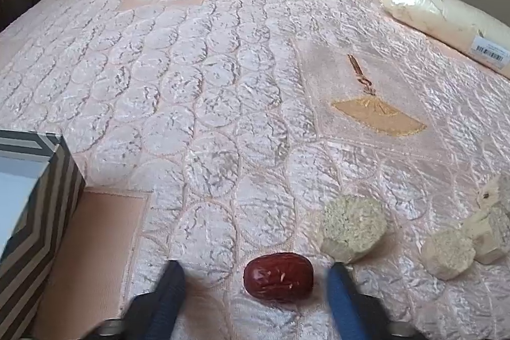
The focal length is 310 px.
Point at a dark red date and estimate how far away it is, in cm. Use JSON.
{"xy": [277, 283], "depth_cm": 11.5}
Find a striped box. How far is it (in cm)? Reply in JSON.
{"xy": [25, 229], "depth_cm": 9.6}
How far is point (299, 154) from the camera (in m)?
0.17
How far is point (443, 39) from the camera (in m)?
0.31
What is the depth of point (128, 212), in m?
0.14
